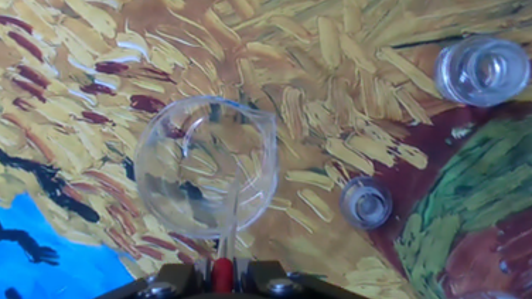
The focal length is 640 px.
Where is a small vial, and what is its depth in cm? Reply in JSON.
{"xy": [368, 203], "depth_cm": 47.2}
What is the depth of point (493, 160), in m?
0.468
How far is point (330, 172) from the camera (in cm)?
47.6
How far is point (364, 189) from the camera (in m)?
0.471
